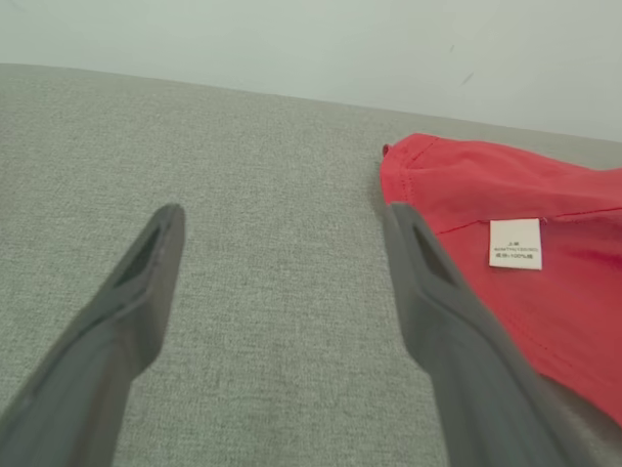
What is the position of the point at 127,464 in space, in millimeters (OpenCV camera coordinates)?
(-65, 82, 173)

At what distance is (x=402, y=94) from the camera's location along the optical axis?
2.121ft

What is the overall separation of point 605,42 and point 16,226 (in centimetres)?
69.2

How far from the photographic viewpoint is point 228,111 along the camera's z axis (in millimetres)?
401

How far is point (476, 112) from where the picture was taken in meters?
0.67

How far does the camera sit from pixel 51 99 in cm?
36.8

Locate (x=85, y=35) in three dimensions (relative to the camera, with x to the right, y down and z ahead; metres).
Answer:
(-0.281, -0.248, 0.577)

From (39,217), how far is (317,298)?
0.504 ft

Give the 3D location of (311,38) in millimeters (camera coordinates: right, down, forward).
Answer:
(1, -244, 599)

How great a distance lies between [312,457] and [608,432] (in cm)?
12.9

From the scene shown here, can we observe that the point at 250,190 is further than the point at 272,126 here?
No

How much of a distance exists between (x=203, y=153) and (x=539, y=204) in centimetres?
20.8

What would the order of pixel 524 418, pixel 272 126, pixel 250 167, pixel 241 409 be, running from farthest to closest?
pixel 272 126, pixel 250 167, pixel 241 409, pixel 524 418

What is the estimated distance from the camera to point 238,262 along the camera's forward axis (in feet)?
0.82

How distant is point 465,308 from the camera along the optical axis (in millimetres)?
80

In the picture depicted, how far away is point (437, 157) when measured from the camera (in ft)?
1.02

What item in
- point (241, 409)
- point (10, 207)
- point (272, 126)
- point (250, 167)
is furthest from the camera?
point (272, 126)

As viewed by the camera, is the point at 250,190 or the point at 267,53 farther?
the point at 267,53

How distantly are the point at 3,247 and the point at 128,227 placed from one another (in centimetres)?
6.1

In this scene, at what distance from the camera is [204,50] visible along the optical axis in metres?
0.60

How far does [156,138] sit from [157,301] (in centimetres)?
27.4

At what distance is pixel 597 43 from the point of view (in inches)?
24.53
